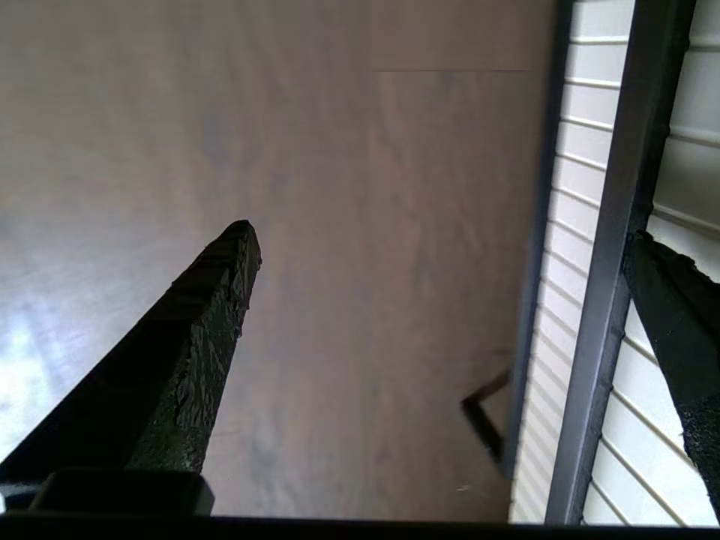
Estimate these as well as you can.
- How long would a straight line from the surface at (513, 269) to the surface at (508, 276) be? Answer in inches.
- 0.3 inches
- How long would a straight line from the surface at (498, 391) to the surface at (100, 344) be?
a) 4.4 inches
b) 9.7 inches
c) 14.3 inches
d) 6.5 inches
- c)
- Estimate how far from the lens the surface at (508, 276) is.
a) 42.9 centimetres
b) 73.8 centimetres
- a)
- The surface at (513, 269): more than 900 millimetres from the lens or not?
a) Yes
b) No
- b)
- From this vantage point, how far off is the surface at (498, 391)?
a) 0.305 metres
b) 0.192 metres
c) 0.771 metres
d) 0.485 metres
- d)
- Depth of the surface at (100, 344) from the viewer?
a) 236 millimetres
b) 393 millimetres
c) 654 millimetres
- b)
